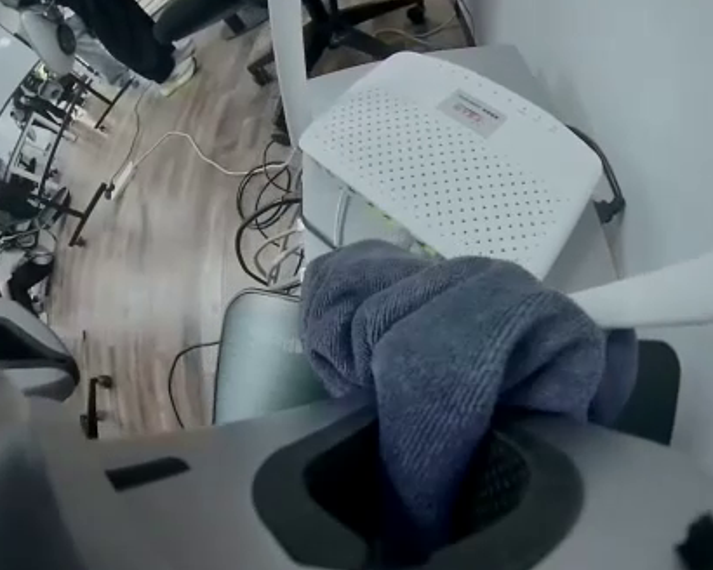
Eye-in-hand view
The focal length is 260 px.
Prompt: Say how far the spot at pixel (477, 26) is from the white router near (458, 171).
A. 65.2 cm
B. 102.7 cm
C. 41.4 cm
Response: A.

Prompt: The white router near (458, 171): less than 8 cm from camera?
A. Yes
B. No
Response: B.

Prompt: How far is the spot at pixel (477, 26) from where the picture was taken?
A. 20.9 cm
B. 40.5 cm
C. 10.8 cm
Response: B.

